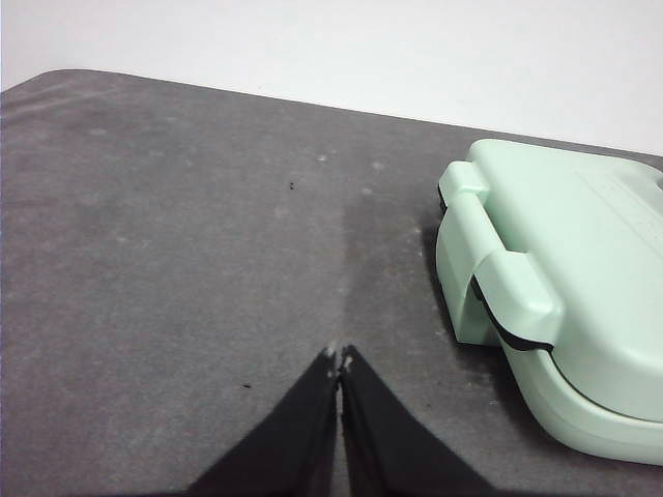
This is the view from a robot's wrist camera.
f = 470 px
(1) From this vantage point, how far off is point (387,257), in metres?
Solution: about 0.379 metres
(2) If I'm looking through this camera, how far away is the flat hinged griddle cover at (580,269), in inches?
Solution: about 9.3 inches
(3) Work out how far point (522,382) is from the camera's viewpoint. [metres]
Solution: about 0.245 metres
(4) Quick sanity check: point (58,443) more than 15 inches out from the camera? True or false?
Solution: false
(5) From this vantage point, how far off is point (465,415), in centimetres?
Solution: about 26.0 centimetres
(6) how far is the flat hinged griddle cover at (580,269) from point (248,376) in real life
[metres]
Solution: about 0.182 metres
